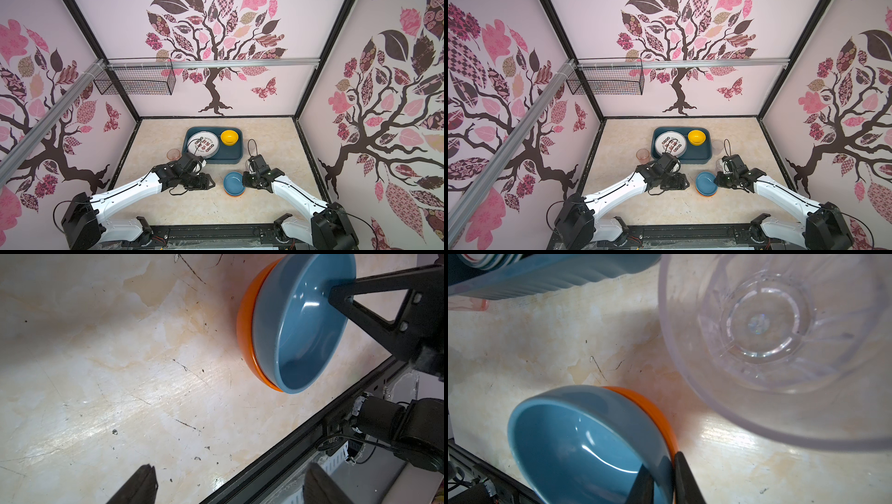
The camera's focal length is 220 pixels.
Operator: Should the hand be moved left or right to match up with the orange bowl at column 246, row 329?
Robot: Right.
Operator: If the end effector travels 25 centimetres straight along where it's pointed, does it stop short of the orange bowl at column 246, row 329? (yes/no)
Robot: No.
